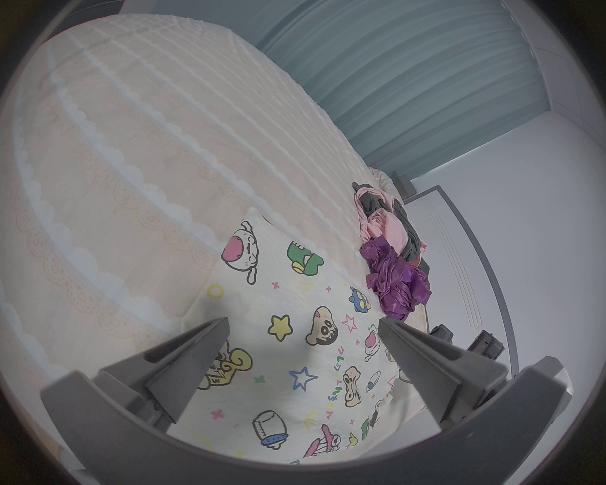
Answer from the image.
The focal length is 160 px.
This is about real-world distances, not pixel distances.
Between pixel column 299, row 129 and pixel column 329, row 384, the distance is 0.530m.
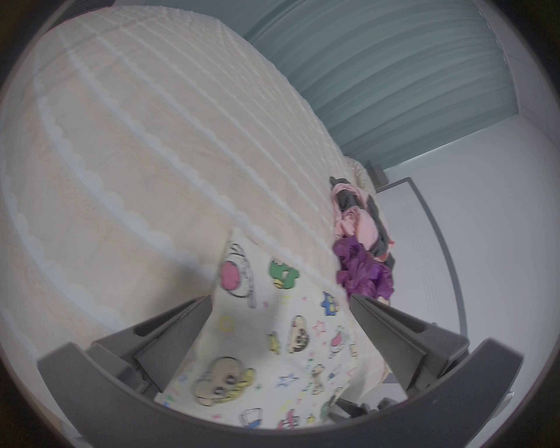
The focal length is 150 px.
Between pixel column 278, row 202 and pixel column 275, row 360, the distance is 0.219m.
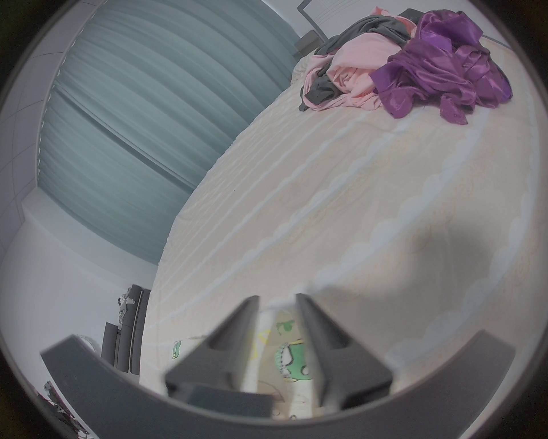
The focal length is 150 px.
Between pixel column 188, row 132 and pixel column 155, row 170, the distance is 0.504m.
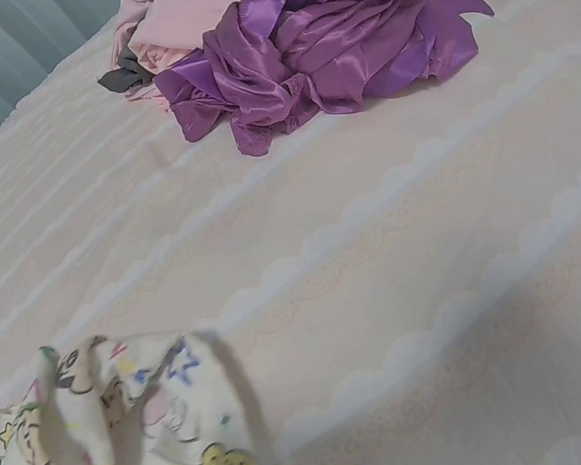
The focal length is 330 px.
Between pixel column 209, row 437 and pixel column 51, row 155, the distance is 0.493m.
